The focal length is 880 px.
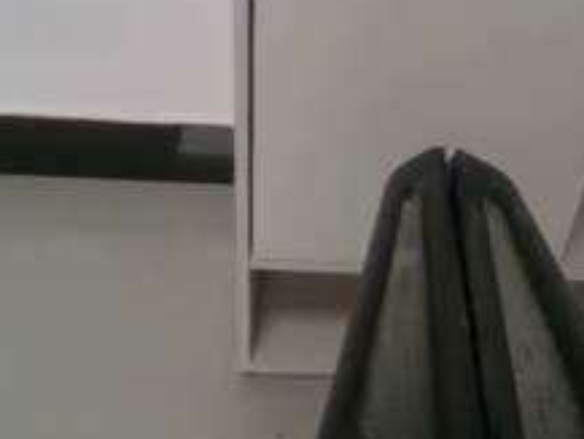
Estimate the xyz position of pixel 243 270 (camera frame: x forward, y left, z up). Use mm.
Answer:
(592, 31, -34)

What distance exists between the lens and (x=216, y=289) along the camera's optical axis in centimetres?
75.2

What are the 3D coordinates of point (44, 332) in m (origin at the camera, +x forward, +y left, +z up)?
(0.719, 0.193, -0.089)

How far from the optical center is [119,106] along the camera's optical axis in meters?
0.801

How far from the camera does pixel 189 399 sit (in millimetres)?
676

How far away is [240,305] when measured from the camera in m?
0.619

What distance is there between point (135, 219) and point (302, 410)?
24.7cm

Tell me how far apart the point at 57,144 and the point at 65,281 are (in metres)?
0.137

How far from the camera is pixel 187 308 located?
0.737 m

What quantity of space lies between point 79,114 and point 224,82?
0.442ft

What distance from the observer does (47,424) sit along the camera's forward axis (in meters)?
0.660

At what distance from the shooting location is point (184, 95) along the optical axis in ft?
2.603

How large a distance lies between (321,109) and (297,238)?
0.102 metres

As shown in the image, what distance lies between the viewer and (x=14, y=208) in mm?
814

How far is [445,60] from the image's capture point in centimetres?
48.5

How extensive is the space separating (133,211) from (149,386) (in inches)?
7.40

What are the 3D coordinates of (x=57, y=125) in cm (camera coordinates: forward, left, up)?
(81.0, 20.6, 8.4)

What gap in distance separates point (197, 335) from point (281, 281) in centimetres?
7.9
